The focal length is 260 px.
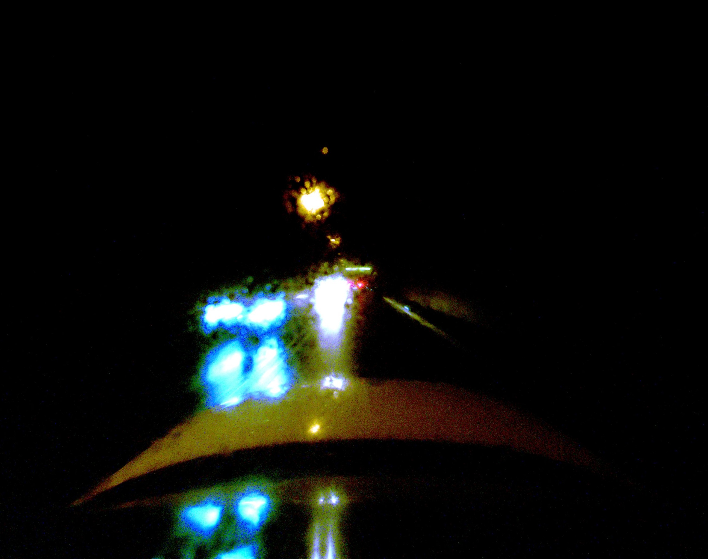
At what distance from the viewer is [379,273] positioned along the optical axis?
7711 cm

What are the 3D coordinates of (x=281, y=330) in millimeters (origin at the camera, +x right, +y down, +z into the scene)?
(-2868, 1930, 9796)

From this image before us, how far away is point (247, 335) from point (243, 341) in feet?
0.89

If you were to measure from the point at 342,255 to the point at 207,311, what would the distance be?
6568 centimetres

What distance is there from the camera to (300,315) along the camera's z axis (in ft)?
33.4

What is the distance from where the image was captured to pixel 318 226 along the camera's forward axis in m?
17.4

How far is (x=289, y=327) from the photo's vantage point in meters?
9.94

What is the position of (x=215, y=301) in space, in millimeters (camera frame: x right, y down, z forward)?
(-6691, 1080, 12338)

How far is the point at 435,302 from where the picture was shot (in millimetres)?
12218

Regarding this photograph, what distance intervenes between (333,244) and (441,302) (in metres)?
15.1

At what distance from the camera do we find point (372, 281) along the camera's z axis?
77141mm

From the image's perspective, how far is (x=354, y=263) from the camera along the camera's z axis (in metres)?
77.1

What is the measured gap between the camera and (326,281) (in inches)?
1393

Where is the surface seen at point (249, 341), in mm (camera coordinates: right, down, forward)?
(-3910, 2241, 9493)

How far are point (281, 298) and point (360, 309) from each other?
2660 inches

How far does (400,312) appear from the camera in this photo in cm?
1227
